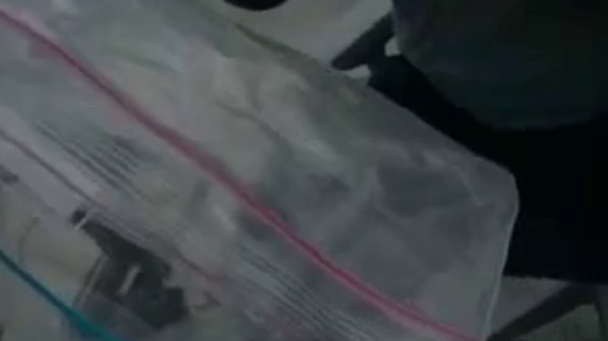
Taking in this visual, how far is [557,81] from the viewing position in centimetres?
70.0

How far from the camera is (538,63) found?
2.291 feet

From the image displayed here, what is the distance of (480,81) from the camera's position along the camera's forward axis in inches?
29.69

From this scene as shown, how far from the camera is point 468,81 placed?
0.766m

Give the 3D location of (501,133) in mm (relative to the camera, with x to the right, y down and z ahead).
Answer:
(233, -43, 782)

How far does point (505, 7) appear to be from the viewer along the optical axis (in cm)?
67.9

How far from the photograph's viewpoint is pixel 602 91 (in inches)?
27.25

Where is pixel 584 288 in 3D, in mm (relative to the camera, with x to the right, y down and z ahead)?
(519, 216, 1183)

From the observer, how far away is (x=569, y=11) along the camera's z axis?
0.654m

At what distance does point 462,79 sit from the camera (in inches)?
30.40

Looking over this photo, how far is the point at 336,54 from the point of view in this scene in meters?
1.015

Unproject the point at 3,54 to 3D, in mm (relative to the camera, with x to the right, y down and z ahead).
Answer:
(-58, -22, 140)
